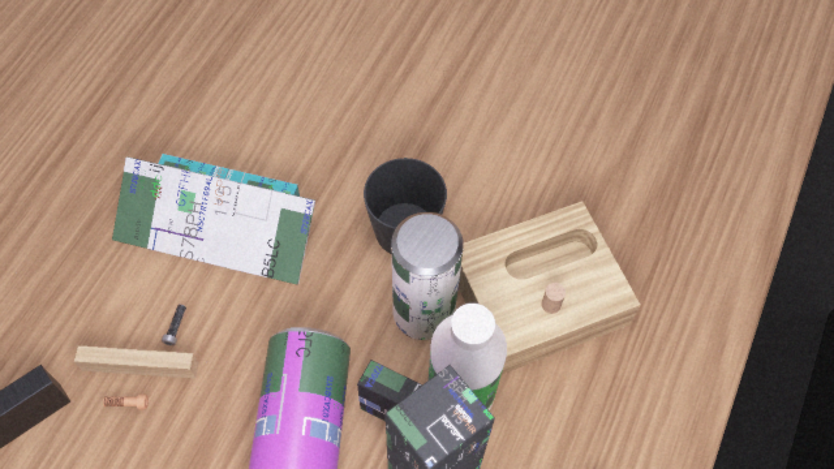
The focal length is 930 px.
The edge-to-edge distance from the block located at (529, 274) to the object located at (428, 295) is 1.1 centimeters.
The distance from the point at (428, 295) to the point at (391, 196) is 15.6 centimeters.
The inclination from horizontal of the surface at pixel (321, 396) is 32 degrees.
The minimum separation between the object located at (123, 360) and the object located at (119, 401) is 1.8 centimeters.
